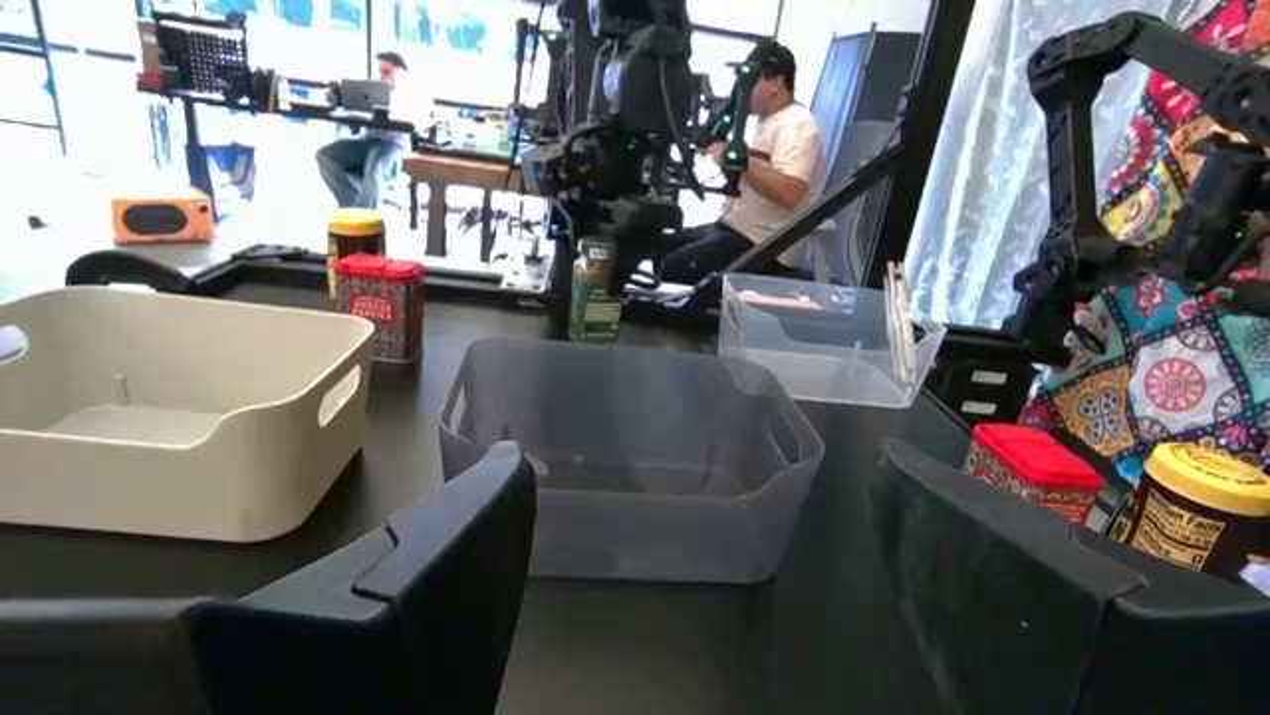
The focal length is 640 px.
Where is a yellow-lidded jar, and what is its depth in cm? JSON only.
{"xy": [1201, 509], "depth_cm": 36.8}
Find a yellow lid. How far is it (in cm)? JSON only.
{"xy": [346, 227], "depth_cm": 63.3}
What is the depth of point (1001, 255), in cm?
226.3
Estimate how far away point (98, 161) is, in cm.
335.2
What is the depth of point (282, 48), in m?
3.118
